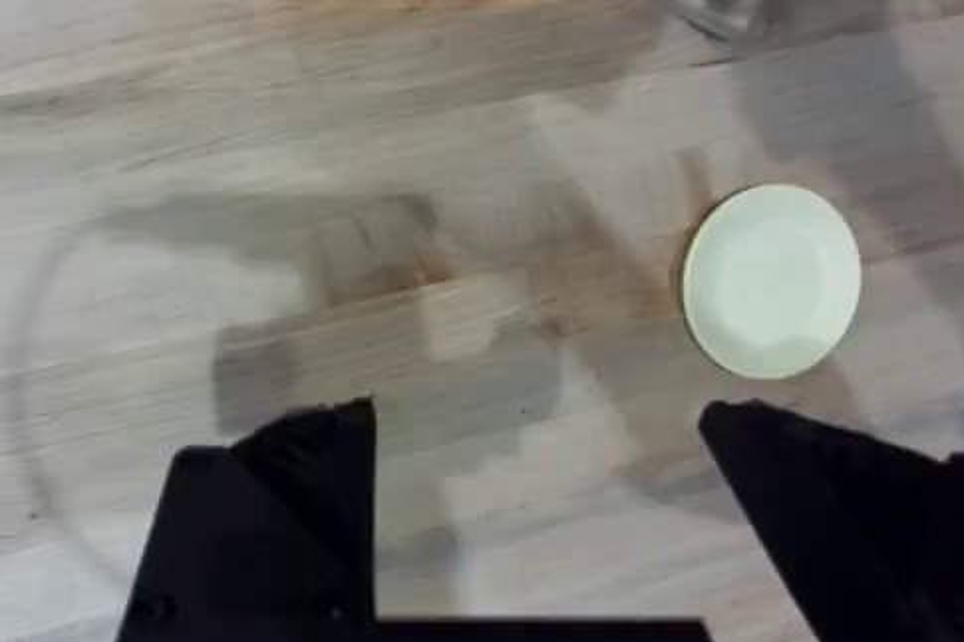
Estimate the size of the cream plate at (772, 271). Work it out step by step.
Real size ≈ 11.4 cm
Edge pixels: (771, 185), (771, 378)
Apparent size = 378 - 185 = 193 px
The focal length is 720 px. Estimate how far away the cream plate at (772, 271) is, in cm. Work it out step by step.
Distance = focal length · real size / apparent size = 720 · 11.4 / 193 = 42.5 cm
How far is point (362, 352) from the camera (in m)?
0.40
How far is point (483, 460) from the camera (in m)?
0.42
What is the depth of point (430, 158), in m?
0.40
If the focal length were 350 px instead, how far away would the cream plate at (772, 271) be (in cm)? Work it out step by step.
Distance = focal length · real size / apparent size = 350 · 11.4 / 193 = 20.7 cm
